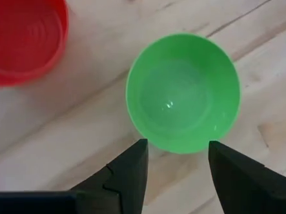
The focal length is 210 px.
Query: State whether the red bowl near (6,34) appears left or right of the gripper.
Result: Looks like left.
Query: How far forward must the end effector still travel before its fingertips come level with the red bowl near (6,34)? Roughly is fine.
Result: The red bowl near (6,34) is 13 cm ahead.
